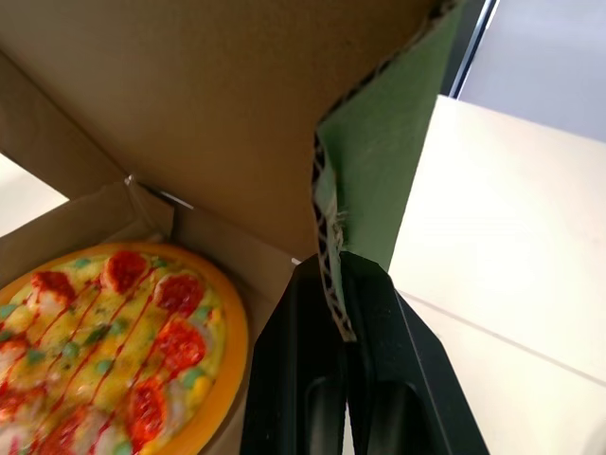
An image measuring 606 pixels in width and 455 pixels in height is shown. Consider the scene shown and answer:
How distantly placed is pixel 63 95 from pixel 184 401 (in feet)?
0.553

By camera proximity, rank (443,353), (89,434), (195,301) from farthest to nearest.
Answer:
1. (195,301)
2. (89,434)
3. (443,353)

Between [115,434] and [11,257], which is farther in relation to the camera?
[11,257]

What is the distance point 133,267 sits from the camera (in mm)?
236

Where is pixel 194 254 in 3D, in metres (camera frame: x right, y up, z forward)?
(-0.077, -0.018, 0.258)

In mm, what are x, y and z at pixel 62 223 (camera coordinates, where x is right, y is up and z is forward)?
(-165, 3, 249)

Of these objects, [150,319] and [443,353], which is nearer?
[443,353]

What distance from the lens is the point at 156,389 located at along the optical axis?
7.33 inches

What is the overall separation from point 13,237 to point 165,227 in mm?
91

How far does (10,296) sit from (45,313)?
3.0cm

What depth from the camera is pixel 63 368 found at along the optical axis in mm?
190

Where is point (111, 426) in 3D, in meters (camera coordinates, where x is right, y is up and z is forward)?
(-0.091, -0.093, 0.173)

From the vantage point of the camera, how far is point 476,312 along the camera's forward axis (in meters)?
0.299

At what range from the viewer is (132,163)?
0.772ft

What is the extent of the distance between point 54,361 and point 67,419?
34 millimetres

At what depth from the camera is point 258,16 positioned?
0.070 metres

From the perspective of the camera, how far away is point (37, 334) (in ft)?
0.664

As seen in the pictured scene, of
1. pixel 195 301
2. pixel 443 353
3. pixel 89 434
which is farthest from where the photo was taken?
pixel 195 301

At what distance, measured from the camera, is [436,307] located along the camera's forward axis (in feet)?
0.980

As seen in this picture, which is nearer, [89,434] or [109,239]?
[89,434]

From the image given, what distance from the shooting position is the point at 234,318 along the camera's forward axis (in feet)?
0.739

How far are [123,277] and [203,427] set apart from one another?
10.5 centimetres

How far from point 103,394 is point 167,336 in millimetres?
40
